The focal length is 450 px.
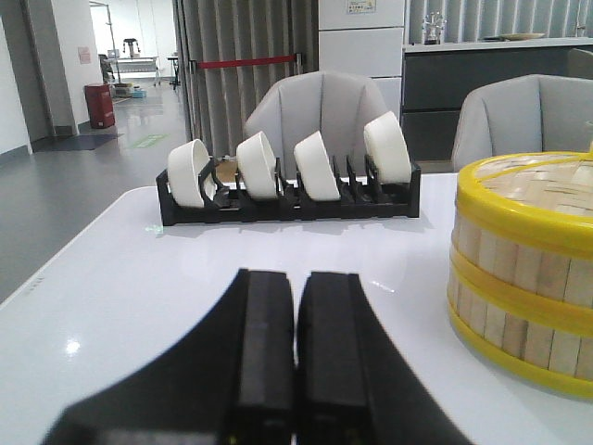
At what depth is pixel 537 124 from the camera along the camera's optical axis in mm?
1076

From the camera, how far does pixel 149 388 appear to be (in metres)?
0.07

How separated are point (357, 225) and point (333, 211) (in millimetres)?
45

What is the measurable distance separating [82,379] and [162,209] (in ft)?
1.14

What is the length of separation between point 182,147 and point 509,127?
76.0cm

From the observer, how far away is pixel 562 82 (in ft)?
3.43

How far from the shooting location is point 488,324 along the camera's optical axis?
389 mm

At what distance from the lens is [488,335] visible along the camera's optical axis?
1.283ft

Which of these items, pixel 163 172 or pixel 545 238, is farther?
pixel 163 172

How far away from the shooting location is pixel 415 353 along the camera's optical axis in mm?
410

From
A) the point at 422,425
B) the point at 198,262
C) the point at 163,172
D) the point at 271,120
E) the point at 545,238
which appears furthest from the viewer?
the point at 271,120

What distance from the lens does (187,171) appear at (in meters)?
0.70

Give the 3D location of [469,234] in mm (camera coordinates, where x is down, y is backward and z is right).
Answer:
(28, -397, 150)

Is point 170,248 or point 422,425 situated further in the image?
point 170,248

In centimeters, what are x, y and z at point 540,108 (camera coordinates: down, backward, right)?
(-22.0, -108.7, 57.7)

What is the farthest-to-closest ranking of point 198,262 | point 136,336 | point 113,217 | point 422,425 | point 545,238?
point 113,217 → point 198,262 → point 136,336 → point 545,238 → point 422,425

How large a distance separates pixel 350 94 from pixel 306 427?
4.968 ft

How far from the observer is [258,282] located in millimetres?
106

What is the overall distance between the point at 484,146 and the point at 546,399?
761 millimetres

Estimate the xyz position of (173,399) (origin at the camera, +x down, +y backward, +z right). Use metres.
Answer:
(0.029, -0.068, -0.018)

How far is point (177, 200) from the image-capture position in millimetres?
712

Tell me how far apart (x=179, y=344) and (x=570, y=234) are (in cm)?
31.6

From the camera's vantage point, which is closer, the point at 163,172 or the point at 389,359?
the point at 389,359
